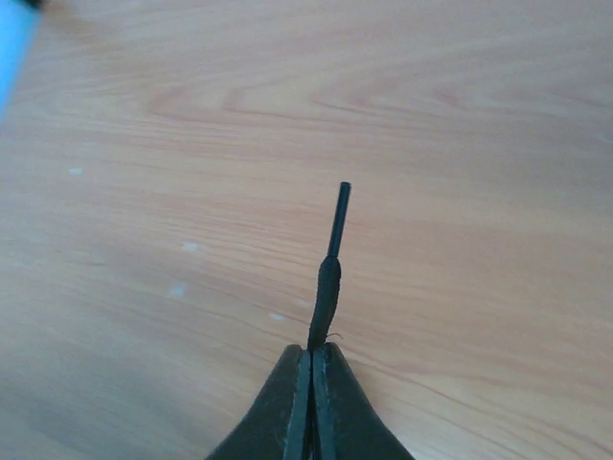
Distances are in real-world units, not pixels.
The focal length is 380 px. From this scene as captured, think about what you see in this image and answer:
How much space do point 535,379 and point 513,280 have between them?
0.177 ft

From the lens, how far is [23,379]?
14.75 inches

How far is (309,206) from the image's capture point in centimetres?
28.3

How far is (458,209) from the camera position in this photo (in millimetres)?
238

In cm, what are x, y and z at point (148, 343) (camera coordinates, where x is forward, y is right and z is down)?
(31.8, -13.5, 9.7)

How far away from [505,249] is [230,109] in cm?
25.1

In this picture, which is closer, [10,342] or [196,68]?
[196,68]

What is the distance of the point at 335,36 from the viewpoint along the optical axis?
30.7 centimetres

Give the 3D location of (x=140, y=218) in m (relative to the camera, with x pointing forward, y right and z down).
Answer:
(0.356, -0.159, -0.011)

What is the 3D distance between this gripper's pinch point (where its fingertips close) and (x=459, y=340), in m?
0.158

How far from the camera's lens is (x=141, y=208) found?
358 millimetres

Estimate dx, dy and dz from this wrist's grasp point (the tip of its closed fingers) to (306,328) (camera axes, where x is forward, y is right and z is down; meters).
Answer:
(0.167, -0.002, 0.035)

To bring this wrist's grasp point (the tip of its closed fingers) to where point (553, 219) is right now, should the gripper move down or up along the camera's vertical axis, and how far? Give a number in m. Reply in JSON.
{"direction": "up", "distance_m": 0.039}

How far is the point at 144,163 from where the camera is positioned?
37.0 cm

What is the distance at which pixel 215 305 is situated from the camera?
298 mm

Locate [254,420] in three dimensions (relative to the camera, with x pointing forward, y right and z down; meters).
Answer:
(0.057, -0.008, 0.029)

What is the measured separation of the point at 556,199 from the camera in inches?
8.50

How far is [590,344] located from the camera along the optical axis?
0.641ft

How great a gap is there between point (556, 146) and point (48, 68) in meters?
0.583

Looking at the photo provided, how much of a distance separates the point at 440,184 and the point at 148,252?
0.839 feet

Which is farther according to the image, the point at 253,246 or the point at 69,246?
the point at 69,246

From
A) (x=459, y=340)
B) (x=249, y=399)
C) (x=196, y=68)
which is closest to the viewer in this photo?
(x=459, y=340)

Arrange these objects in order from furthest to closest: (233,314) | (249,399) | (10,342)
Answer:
(10,342)
(233,314)
(249,399)

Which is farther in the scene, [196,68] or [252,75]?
[196,68]

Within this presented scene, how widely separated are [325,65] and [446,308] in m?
0.209

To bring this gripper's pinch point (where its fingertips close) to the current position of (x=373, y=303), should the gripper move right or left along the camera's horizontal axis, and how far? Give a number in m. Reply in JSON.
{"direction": "right", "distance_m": 0.042}

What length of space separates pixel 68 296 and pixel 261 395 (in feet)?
1.273
